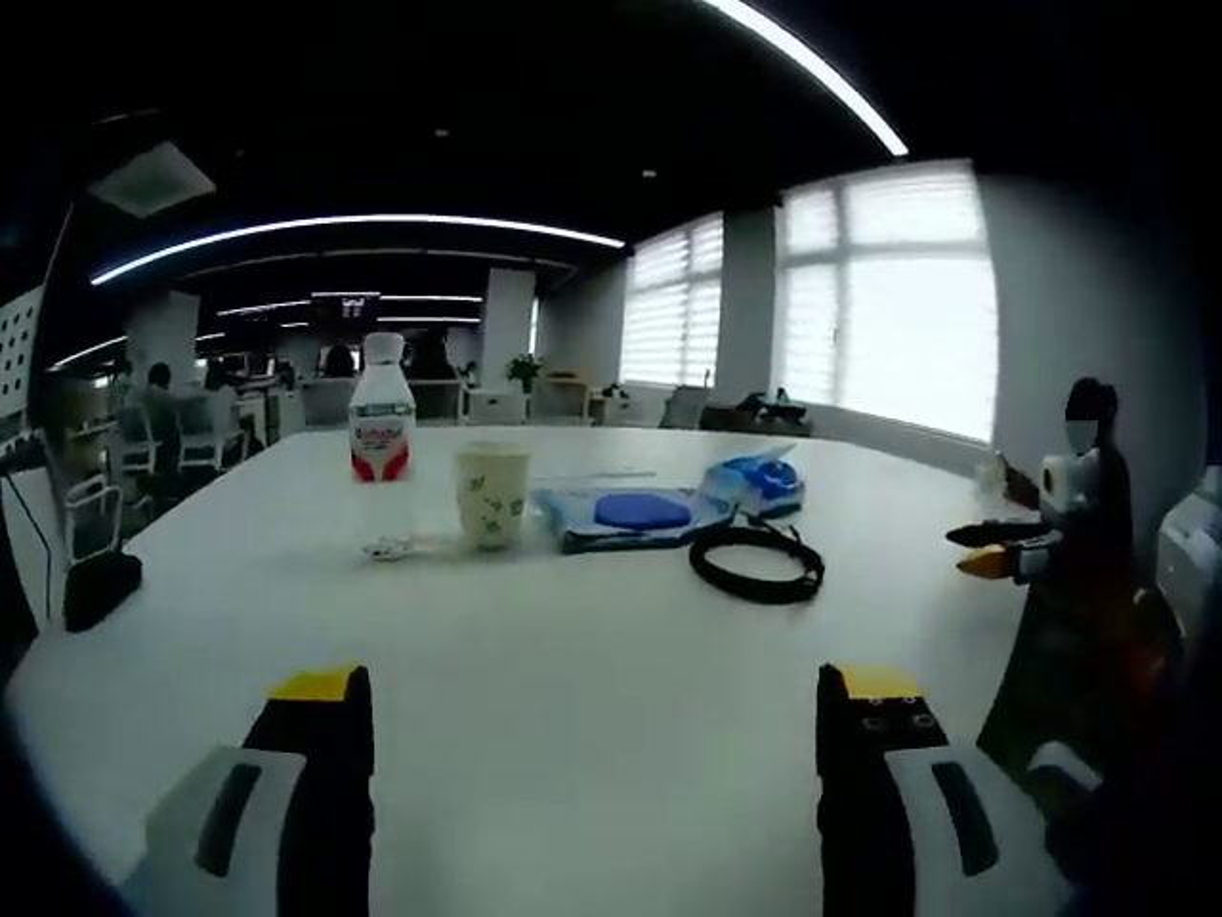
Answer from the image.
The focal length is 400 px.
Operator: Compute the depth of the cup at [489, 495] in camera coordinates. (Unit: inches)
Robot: about 12.6 in
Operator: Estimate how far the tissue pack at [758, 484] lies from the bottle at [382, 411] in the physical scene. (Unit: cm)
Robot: about 51.6 cm
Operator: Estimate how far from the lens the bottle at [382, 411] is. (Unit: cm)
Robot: about 49.7 cm
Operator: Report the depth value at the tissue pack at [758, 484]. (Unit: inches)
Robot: about 19.2 in
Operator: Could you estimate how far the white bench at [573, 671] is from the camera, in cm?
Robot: about 20.7 cm
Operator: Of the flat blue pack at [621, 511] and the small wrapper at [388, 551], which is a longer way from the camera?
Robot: the flat blue pack
